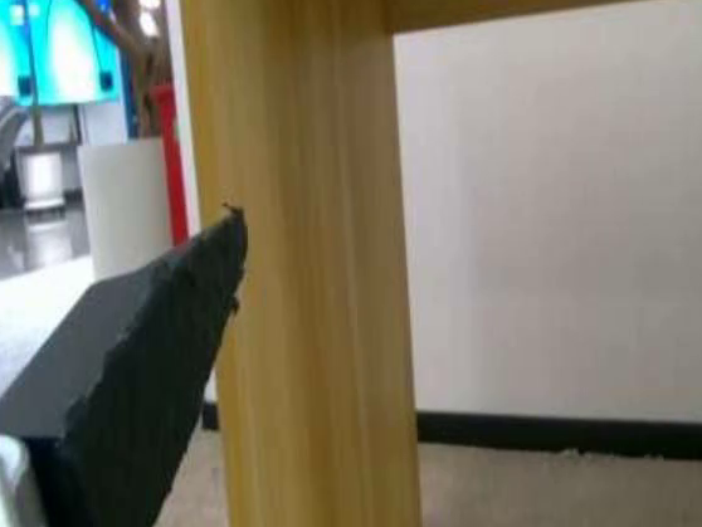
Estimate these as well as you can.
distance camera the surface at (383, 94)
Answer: 76.8 centimetres.
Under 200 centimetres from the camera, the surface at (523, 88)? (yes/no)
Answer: Yes.
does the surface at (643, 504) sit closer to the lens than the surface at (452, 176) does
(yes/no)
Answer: Yes.
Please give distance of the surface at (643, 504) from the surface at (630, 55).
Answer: 51.1 centimetres.
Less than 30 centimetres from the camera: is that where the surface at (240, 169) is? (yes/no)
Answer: No.
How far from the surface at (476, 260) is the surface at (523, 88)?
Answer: 23.5 centimetres.
